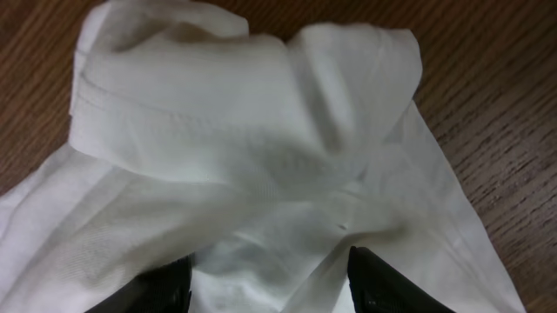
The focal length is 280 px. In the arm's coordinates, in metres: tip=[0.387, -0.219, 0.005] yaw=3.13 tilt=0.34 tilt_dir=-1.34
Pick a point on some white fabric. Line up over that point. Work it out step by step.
White fabric: pixel (252, 157)
Where the gripper would land: (277, 250)
Gap right in the image ≈ -0.008 m
Gap up in the image ≈ 0.034 m
Image right, in the arm's axes = (cos(yaw), sin(yaw)) = (cos(3.13), sin(3.13)) = (-1.000, 0.012)
Image up, in the arm's axes = (-sin(yaw), cos(yaw)) = (-0.012, -1.000)
Move = gap right × image right + gap up × image up = -0.008 × (-1.000, 0.012) + 0.034 × (-0.012, -1.000) = (0.008, -0.034) m
New position = tip + move = (0.387, -0.219) + (0.008, -0.034) = (0.395, -0.253) m
Distance to move = √(0.008² + (-0.034)²) = 0.035 m
Already lined up (within 0.02 m)? 0.035 ≥ 0.02, so no
